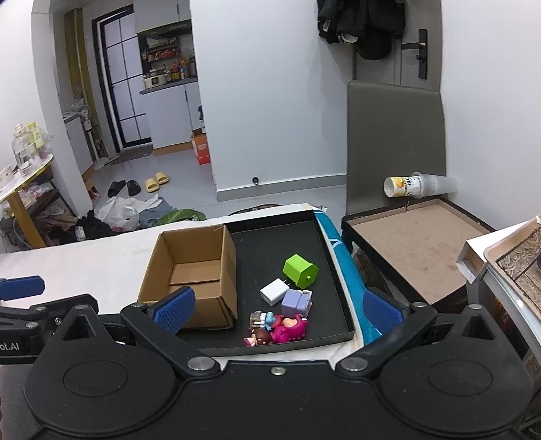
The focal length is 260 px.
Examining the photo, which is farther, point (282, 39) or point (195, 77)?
point (195, 77)

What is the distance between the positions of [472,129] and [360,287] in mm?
643

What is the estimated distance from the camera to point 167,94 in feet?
7.674

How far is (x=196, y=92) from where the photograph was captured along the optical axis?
7.777 ft

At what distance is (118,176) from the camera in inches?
92.46

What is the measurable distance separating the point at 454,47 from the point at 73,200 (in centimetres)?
236.5

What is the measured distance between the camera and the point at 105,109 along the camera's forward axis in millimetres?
2696

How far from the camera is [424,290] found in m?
0.470

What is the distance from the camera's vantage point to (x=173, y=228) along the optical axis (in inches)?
28.85

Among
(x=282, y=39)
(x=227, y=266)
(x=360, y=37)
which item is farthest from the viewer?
(x=282, y=39)

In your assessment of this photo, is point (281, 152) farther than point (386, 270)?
Yes

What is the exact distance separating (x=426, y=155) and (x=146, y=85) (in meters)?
2.696

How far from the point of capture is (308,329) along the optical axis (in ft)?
1.432

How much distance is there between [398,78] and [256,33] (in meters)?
0.806

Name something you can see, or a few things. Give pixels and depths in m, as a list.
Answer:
- empty cardboard box [191, 272]: 0.571 m
- toys [279, 330]: 0.412 m
- black tray [333, 276]: 0.519 m

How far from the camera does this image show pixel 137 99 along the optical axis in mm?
2756

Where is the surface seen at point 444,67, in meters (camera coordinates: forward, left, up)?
(0.644, -0.601, 0.540)

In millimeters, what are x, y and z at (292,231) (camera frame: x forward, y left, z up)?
(660, -55, -28)
